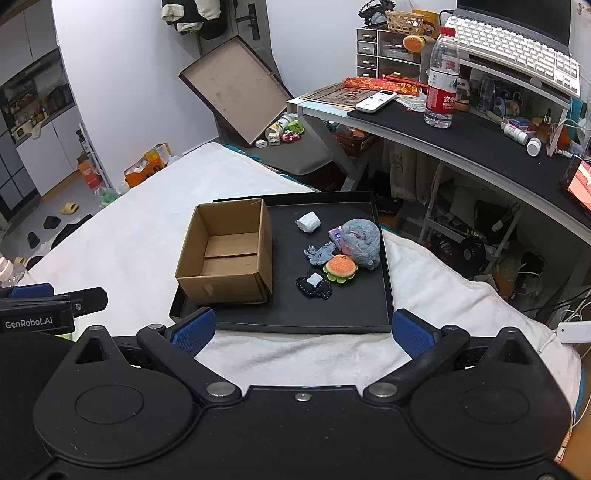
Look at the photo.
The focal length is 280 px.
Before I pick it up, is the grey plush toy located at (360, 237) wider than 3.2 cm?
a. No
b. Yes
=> b
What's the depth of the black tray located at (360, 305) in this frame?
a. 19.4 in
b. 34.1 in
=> a
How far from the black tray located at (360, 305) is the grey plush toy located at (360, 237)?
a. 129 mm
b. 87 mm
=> a
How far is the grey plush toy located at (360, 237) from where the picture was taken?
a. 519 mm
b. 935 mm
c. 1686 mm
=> a
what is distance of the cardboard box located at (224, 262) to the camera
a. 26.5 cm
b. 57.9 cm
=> b
